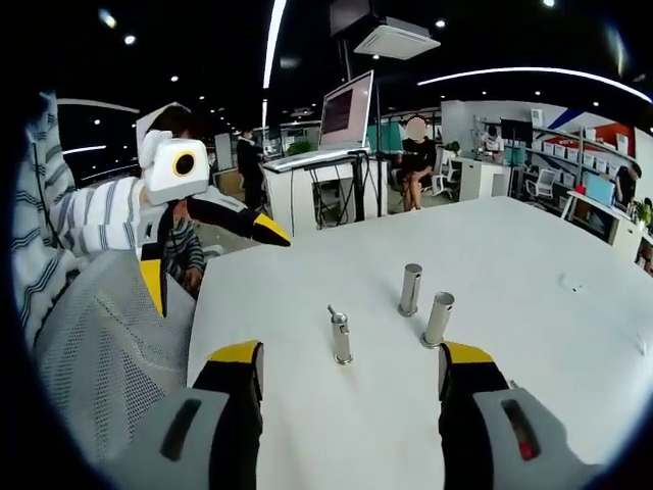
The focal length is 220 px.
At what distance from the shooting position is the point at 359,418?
0.466ft

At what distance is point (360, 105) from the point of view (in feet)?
1.683

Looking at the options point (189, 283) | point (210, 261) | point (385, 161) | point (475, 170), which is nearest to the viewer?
point (210, 261)

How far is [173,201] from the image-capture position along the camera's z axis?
181mm

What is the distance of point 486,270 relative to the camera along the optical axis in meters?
0.313

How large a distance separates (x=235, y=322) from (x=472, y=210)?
69.3 centimetres

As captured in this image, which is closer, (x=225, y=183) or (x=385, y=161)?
(x=385, y=161)

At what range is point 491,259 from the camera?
0.338 meters

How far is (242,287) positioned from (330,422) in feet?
0.823

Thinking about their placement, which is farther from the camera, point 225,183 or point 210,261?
point 225,183

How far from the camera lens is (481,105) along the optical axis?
370.0cm

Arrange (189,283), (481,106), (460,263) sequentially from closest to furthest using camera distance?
(460,263) → (189,283) → (481,106)

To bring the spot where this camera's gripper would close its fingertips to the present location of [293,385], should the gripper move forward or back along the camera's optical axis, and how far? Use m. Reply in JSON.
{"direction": "forward", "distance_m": 0.049}

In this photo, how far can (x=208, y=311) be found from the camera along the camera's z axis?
269mm

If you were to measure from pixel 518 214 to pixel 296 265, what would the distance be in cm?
74.2

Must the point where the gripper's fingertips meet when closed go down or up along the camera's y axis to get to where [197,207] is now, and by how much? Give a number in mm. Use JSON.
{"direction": "up", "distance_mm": 111}

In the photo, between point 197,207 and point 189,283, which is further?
point 189,283

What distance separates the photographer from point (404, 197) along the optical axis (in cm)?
214.6

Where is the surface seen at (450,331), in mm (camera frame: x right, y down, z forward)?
(128, 95, 217)

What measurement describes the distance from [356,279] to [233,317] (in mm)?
190

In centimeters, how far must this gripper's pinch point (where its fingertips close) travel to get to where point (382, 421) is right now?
8.8

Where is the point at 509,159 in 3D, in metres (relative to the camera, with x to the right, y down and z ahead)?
(3.003, -1.604, 2.731)

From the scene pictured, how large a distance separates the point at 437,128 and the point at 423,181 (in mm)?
4120

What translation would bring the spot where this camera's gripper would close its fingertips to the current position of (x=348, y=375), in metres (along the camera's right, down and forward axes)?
(0.003, 0.059, 0.058)

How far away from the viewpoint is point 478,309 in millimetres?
238

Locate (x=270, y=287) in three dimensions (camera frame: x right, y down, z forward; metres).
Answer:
(-0.108, 0.058, 0.320)

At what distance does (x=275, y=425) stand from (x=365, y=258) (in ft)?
0.974
